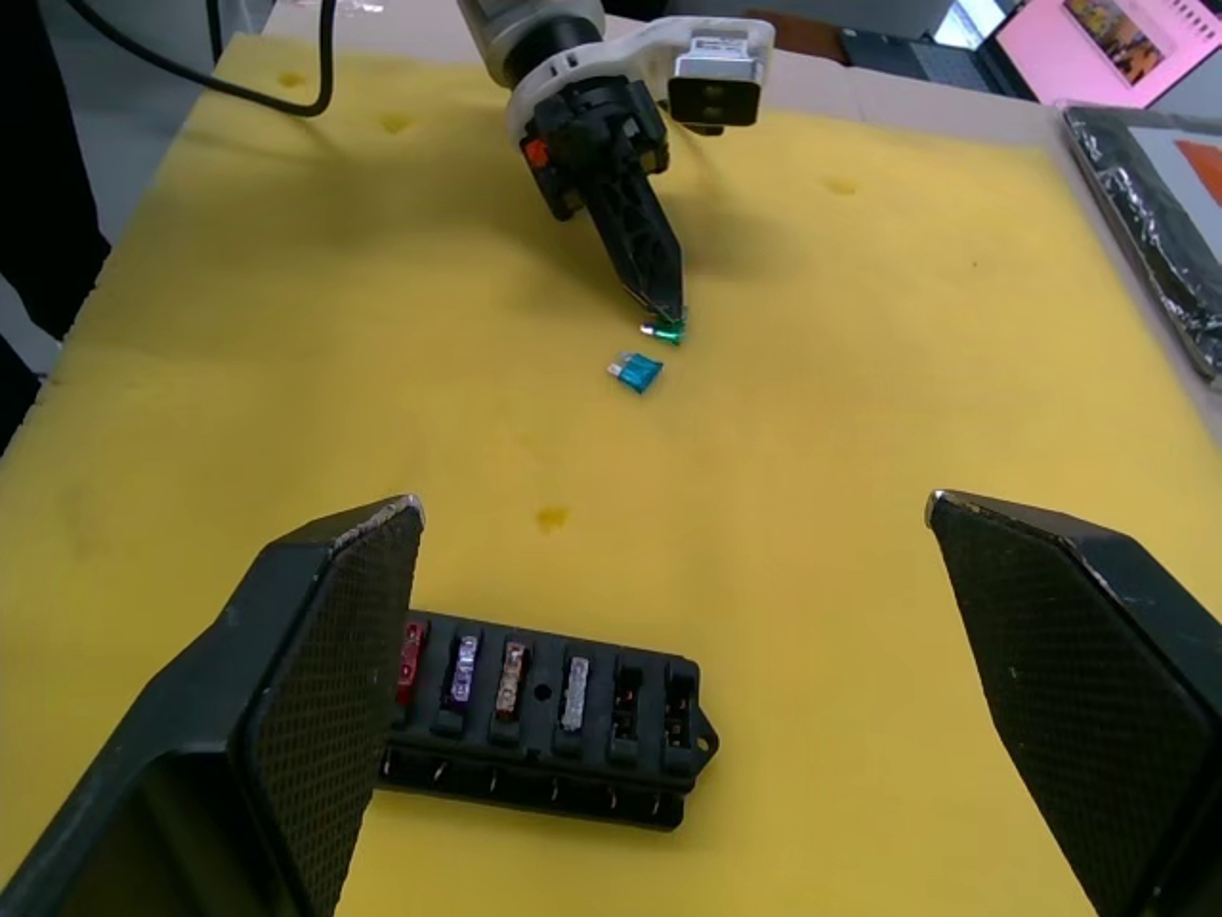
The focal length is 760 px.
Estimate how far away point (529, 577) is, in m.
0.253
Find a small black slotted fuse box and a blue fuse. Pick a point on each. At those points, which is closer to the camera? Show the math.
Small black slotted fuse box: pixel (516, 717), depth ≈ 19.6 cm
Blue fuse: pixel (634, 371), depth ≈ 31.0 cm
Compare the depths: 19.6 < 31.0
Answer: small black slotted fuse box
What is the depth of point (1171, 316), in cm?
43.6
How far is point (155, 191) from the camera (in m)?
0.328
